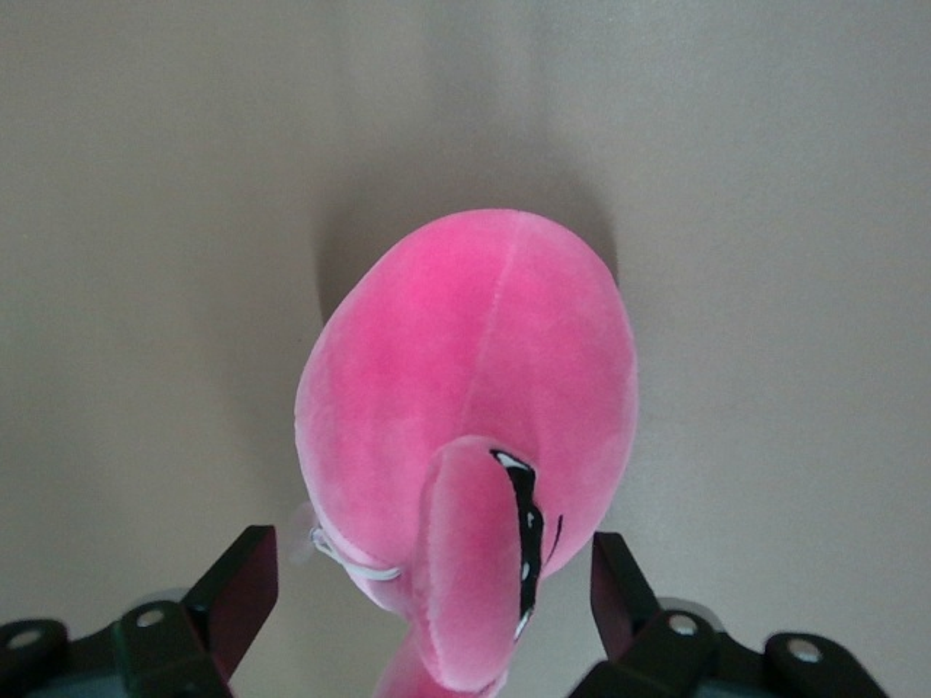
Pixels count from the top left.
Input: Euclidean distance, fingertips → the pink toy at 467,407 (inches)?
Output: 1.9
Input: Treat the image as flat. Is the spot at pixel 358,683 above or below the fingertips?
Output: below
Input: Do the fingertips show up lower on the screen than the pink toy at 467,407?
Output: yes
